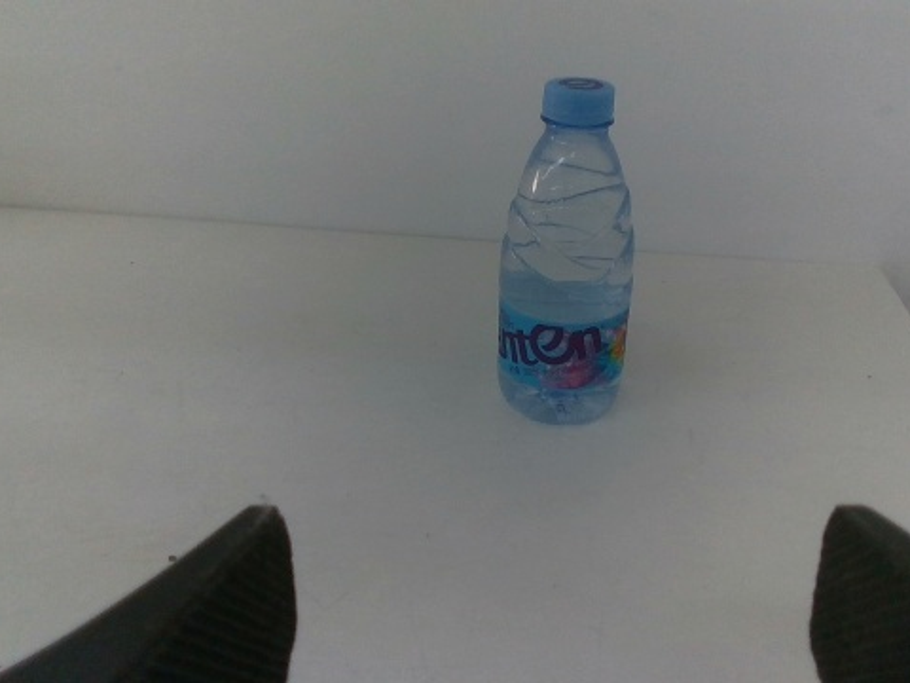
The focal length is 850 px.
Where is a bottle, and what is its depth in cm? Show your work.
Position in the image: (567, 245)
Edge pixels: (561, 423), (573, 78)
Size in the image = sqrt((573 - 561)**2 + (423 - 78)**2) = 345 px
True size ~ 16.7 cm
Distance from the camera = focal length * true size / size in the image = 850 * 16.7 / 345 = 41.1 cm
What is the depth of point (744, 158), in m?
0.596
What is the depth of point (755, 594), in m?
0.343
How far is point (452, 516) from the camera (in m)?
0.376
